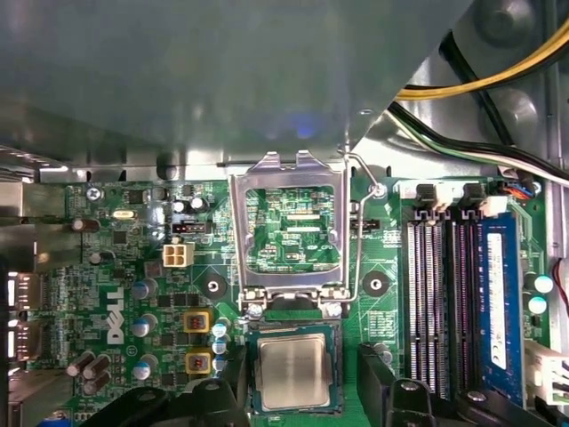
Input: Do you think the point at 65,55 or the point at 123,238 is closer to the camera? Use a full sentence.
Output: Comparing the point at 65,55 and the point at 123,238, the smaller distance from the camera belongs to the point at 65,55.
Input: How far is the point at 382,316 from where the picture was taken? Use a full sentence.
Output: From where the picture was taken, the point at 382,316 is about 16 cm away.
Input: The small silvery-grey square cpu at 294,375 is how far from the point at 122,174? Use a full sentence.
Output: The vector from the point at 122,174 to the small silvery-grey square cpu at 294,375 has a length of 13 cm.
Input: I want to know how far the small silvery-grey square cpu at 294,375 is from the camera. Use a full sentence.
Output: Seen from the camera, the small silvery-grey square cpu at 294,375 lies at a depth of 16 cm.
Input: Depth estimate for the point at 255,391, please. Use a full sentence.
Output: The point at 255,391 lies at roughly 16 cm from the camera.
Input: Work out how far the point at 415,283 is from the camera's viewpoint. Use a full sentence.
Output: The point at 415,283 lies at roughly 16 cm from the camera.
